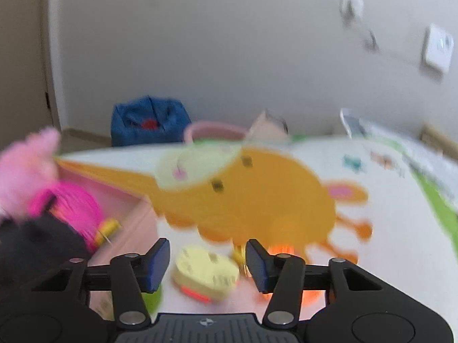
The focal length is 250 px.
Ignore everything else; how wide is the yellow toy @ <205, 275>?
Options: 2.5 centimeters | 1.2 centimeters | 11.1 centimeters | 5.3 centimeters
Answer: 5.3 centimeters
In terms of depth, which comes first from the camera: the orange cartoon animal @ <239, 193> or the black plush?
Options: the orange cartoon animal | the black plush
Answer: the black plush
Out of the blue bag and the yellow toy @ <205, 275>, which is closer in?
Options: the blue bag | the yellow toy
Answer: the yellow toy
